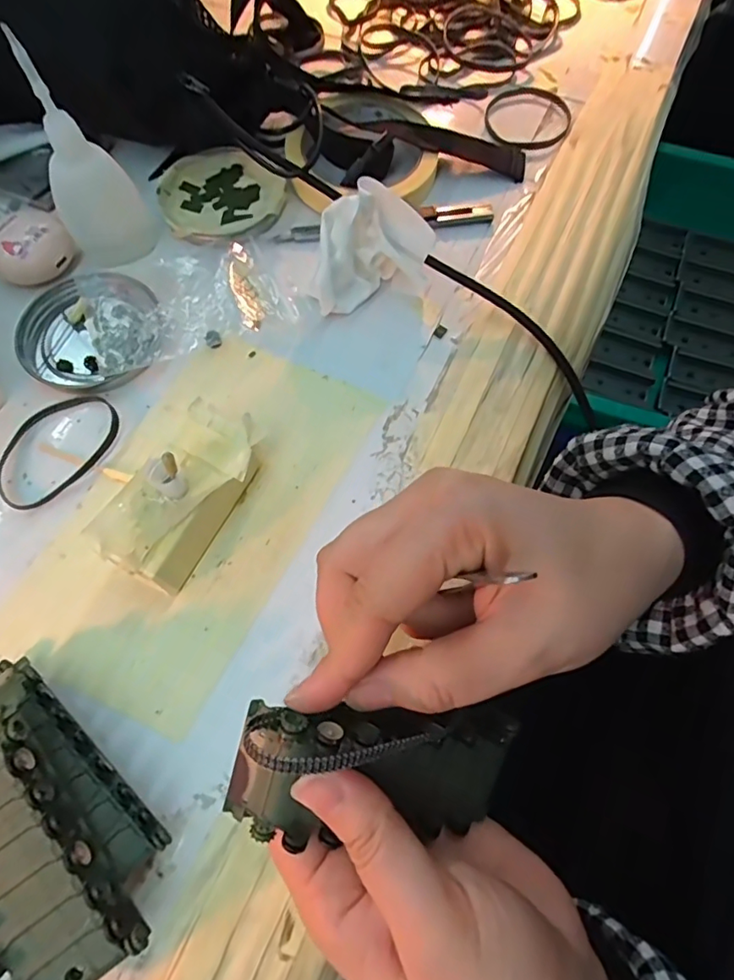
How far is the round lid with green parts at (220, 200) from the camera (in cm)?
35.1
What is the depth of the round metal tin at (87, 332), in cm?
30.5
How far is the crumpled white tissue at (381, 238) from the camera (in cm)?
30.5
